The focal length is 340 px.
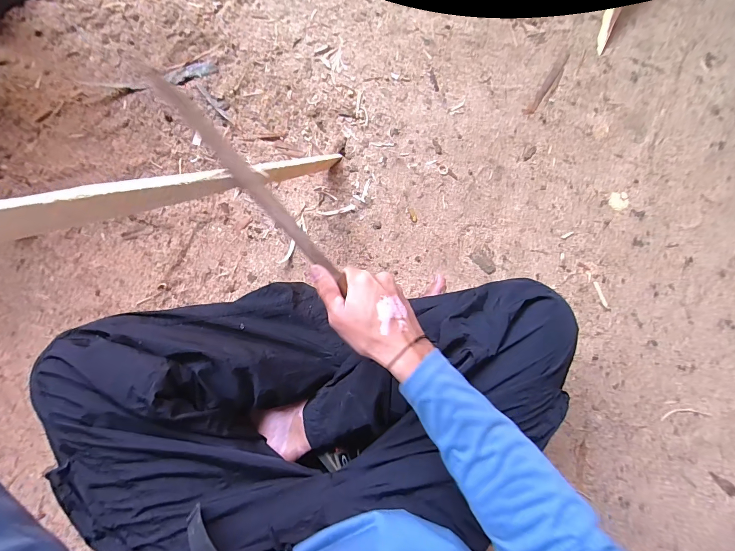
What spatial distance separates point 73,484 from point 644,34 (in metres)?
1.219

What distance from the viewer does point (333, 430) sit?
19.26 inches

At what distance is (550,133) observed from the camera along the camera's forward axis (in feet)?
2.326

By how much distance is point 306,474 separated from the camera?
1.494 ft

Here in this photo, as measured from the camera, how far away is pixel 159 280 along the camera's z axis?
1.998 feet

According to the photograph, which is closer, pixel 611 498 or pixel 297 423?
pixel 297 423

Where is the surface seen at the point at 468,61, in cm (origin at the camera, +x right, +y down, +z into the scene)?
(20.4, -43.3, 69.9)

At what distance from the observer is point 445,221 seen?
0.651 meters

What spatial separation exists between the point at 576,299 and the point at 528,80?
0.456 m

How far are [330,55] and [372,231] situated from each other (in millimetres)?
363

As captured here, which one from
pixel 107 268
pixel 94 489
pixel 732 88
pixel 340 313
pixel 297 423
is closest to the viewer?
pixel 340 313

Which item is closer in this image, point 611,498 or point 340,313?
point 340,313

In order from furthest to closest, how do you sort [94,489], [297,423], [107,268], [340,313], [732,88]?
[732,88] > [107,268] > [297,423] > [94,489] > [340,313]

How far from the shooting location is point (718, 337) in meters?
0.648

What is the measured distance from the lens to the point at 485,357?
0.404 m

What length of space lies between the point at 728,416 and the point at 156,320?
38.68 inches

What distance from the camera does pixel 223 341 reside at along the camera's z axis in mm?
472

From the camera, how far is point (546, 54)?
0.713 meters

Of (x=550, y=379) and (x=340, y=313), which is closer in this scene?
(x=340, y=313)

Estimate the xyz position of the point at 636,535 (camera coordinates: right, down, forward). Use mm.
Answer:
(489, 475, 628)

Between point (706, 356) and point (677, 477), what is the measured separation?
0.228m

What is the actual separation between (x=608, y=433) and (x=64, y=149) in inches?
44.71

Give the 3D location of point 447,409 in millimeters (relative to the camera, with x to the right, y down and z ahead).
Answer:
(75, 126, 323)
